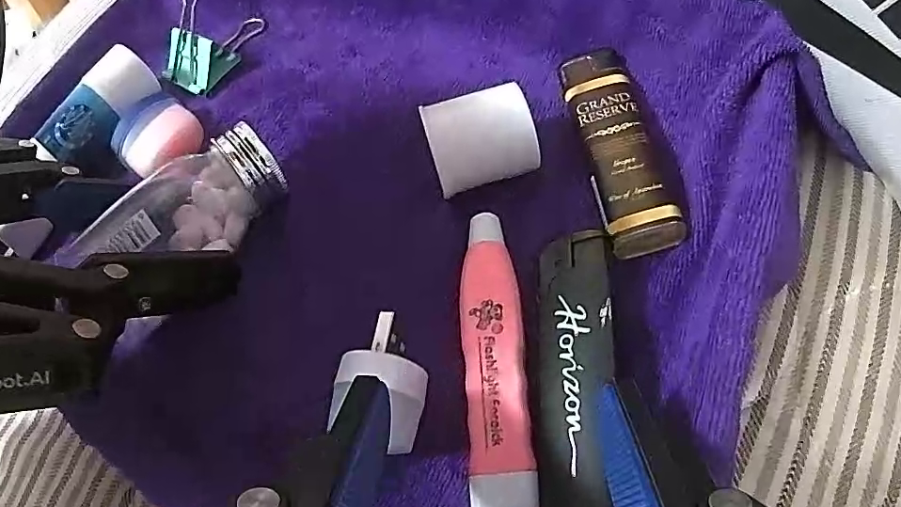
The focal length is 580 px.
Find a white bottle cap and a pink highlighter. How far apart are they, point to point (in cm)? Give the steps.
White bottle cap: at (483, 137), depth ≈ 16.7 cm
Pink highlighter: at (505, 482), depth ≈ 12.7 cm
Gap across the image ≈ 8.7 cm
Depth gap = 16.7 − 12.7 = 4.0 cm
Distance = √(gap across the image² + depth gap²) = √(8.7² + 4.0²) = 9.6 cm
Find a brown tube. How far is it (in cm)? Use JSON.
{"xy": [640, 213], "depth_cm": 16.1}
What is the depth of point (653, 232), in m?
0.159
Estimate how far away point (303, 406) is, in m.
0.155
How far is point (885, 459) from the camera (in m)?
0.127
